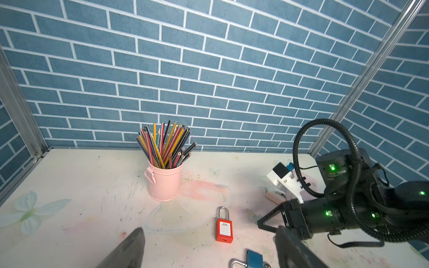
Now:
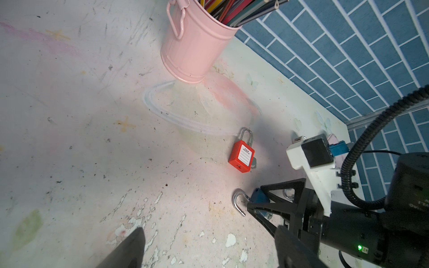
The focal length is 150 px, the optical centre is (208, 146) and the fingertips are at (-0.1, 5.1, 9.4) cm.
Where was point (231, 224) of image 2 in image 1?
out of view
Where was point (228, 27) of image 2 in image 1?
[176, 167]
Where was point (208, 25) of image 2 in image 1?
[166, 172]
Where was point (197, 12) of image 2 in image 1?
[159, 170]
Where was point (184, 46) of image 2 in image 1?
[159, 186]
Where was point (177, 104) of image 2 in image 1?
[166, 218]
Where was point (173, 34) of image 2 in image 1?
[151, 183]
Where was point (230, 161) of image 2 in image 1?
[217, 239]
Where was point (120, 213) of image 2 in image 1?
out of view
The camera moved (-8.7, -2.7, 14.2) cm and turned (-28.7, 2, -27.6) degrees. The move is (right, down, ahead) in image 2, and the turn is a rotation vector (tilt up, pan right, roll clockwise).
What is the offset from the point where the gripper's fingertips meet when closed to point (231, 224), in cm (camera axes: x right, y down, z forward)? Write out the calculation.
In image 1: out of view, so can't triangulate
Depth ~ 25.6 cm
Right of the camera ~ 4.0 cm
Down from the camera ~ 12.4 cm
Offset = (right, down, depth) - fingertips = (4.0, 12.4, 25.6) - (-0.1, 5.1, 9.4) = (4.1, 7.3, 16.2) cm
Between the fingers? no
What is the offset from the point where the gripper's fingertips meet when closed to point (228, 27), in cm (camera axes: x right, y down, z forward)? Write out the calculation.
In image 1: (176, 167)
Lens distortion: small
With the camera's turn undone = (176, 167) rotated by (28.7, -2, 27.6) degrees = (180, 71)
Shift in x = 180 - 228 = -48 px
Pixels from centre = 180 - 208 = -28 px
Depth = (focal length * move right - pixels from centre * move ahead) / shift = (150 * (-8.7) - (-28) * 14.2) / (-48) = (-1305 - (-397.6)) / (-48) = -907.4 / (-48) = 18.9 cm
Right of the camera ~ 2.4 cm
Down from the camera ~ -14.0 cm
Offset = (right, down, depth) - fingertips = (2.4, -14.0, 18.9) - (-0.1, 5.1, 9.4) = (2.5, -19.1, 9.5) cm
Between the fingers? no
